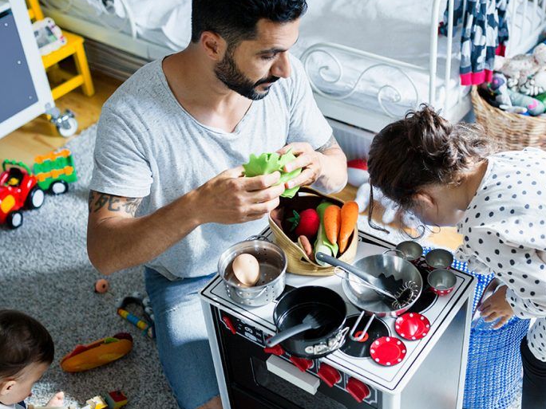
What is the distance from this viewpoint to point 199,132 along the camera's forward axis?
1526 mm

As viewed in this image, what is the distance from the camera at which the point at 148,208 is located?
1607mm

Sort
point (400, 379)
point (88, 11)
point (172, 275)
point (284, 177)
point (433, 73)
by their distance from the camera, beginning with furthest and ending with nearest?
point (88, 11) > point (433, 73) > point (172, 275) > point (284, 177) > point (400, 379)

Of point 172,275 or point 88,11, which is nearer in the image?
point 172,275

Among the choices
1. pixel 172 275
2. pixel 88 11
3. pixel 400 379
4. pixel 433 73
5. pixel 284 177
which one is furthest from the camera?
pixel 88 11

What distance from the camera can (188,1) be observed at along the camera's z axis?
2.74 meters

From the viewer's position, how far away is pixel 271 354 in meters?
1.27

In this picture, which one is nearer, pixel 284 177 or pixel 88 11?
pixel 284 177

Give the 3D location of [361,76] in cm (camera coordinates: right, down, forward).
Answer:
(26, -38, 216)

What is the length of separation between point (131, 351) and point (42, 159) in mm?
902

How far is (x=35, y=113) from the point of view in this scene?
8.90 ft

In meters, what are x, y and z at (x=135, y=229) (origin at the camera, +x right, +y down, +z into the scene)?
(-0.26, 0.05, 1.40)

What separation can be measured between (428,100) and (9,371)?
4.37 feet

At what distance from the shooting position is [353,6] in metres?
2.53

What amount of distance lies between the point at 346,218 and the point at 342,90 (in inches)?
40.7

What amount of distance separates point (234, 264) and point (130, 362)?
2.62ft

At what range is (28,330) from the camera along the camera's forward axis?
1562 millimetres

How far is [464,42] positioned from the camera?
212 cm

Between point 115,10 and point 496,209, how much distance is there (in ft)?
6.32

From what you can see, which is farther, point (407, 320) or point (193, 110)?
point (193, 110)

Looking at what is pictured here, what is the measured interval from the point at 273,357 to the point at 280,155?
1.21 feet

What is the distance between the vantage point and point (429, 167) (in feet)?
4.10

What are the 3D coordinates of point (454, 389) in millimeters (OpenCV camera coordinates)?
(376, 384, 1496)
